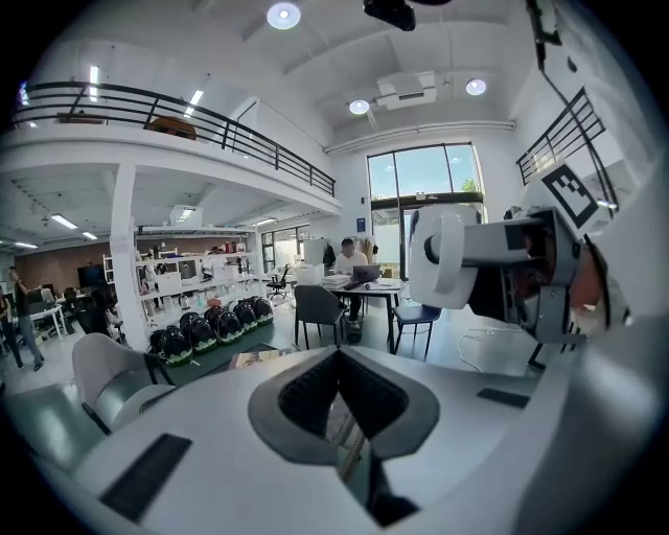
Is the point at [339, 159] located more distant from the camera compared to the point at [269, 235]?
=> no
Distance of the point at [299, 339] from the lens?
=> 193cm
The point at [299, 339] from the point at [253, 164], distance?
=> 299cm
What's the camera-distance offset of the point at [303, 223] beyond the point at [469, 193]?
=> 261cm
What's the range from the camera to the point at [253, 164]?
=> 237cm
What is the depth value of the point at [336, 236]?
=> 542cm
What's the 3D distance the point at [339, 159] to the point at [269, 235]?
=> 471cm
